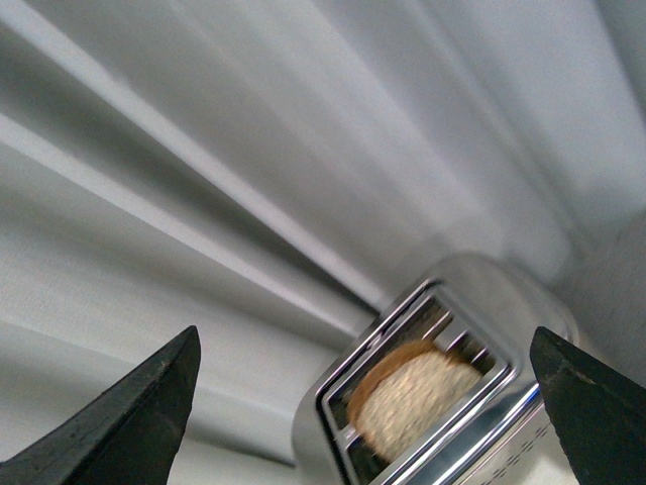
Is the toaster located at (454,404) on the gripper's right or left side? right
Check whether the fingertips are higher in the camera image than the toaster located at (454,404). yes
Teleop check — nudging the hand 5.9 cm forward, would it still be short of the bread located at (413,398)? yes
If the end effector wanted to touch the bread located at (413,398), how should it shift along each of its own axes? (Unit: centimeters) right by 5.9 cm, then down by 18.1 cm, then forward by 12.9 cm
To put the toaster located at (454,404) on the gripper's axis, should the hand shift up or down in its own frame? down
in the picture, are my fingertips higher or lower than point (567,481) higher
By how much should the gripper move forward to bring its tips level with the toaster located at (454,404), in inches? 4.6 in
